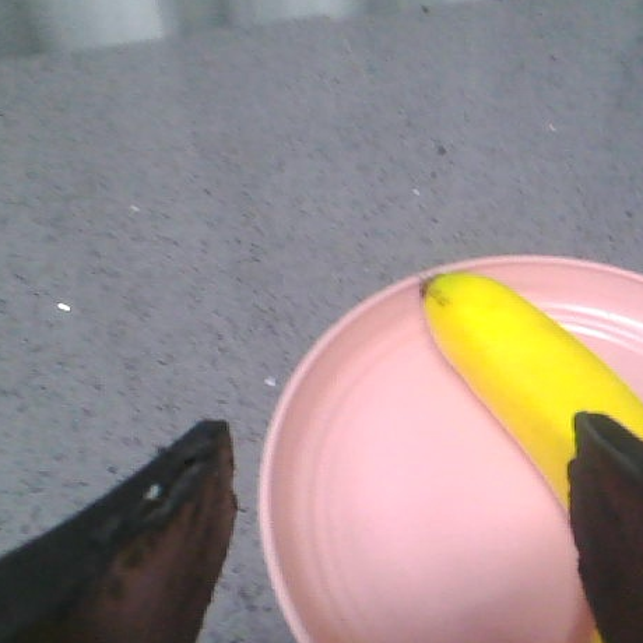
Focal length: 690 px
(1) If the gripper moves 0.3 meters in the direction it points, is it still short of the banana seen at (x=519, y=361), or not? (yes/no)
Solution: no
(2) left or right of the jaws: the banana seen at (x=519, y=361)
Solution: right
(3) Give the two-axis move, ignoring depth, that centers the gripper on the pink plate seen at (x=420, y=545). (in m)
Solution: right 0.009 meters; down 0.092 meters
(4) How far does the TCP still need to travel forward to reach the level of the pink plate? (in m)
Solution: 0.099 meters
